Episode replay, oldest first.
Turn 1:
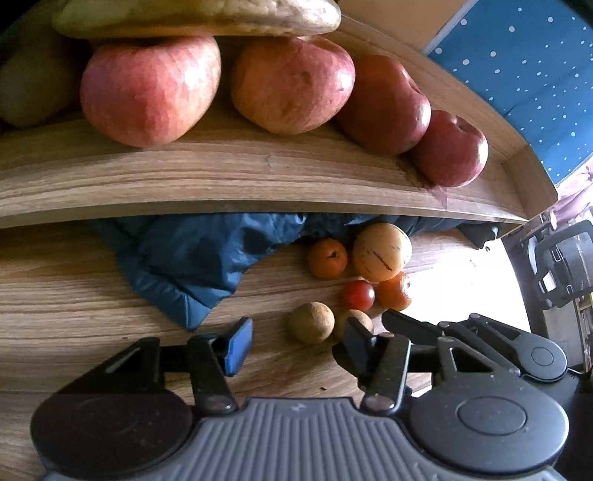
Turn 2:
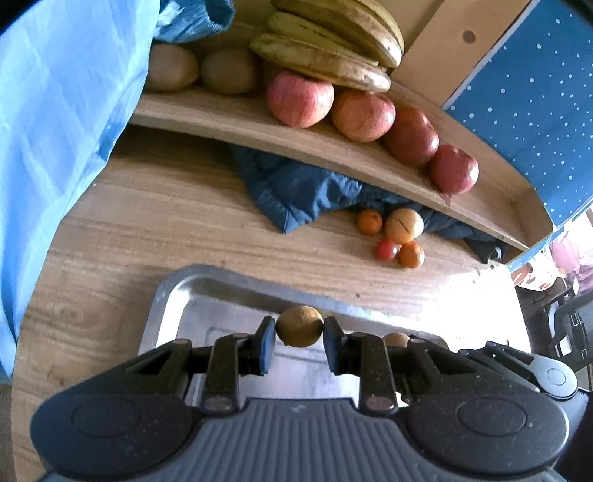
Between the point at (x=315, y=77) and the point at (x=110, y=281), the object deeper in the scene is the point at (x=315, y=77).
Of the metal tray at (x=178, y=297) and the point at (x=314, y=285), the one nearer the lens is the metal tray at (x=178, y=297).
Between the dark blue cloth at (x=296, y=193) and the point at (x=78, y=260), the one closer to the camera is the point at (x=78, y=260).
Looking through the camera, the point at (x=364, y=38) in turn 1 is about 14.0 centimetres away.
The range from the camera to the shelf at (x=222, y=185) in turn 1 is 12.0 centimetres.
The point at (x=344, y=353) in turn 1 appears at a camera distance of 17.0 centimetres.
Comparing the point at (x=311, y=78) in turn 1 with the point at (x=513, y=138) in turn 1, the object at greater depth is the point at (x=513, y=138) in turn 1.
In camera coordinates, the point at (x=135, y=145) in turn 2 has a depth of 24.2 centimetres.
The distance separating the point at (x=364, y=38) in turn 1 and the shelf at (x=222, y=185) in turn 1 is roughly 14.3 centimetres.
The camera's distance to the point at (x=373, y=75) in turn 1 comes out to 13.3 centimetres.
